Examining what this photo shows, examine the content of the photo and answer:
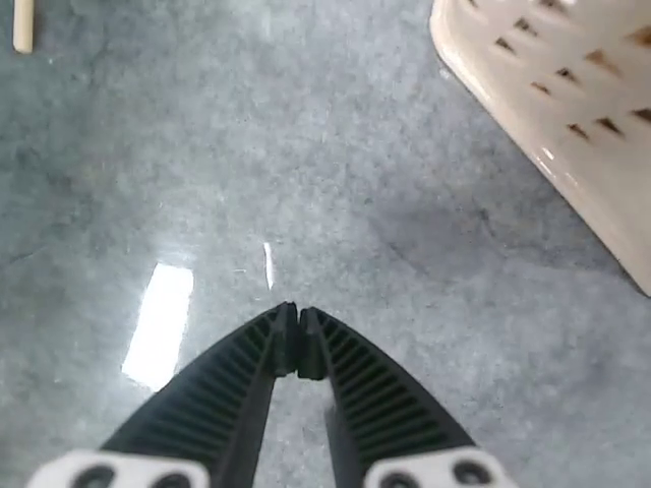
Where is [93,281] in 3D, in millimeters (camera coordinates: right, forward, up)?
(-92, 174, -14)

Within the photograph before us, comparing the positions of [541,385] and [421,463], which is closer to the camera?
[421,463]

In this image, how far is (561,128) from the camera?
133 millimetres

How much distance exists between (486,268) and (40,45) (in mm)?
182

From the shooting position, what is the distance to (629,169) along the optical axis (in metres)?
0.12

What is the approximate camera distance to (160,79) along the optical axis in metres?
0.17

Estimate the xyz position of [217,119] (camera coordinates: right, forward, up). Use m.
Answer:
(-0.043, 0.166, 0.045)

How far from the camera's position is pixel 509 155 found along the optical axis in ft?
0.54

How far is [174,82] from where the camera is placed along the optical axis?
16.5 cm

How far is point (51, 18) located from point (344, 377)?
16.5cm

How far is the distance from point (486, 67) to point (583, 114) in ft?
0.12

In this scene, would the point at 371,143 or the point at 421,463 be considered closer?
the point at 421,463

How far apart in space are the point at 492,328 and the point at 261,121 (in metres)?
0.12

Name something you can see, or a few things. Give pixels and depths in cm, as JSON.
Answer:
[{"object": "basket", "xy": [555, 111], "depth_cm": 12.8}]

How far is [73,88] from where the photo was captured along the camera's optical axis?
167 millimetres

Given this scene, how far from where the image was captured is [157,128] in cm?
16.7

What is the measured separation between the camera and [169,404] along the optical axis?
0.293 feet

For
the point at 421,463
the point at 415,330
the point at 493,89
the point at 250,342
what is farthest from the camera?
the point at 415,330
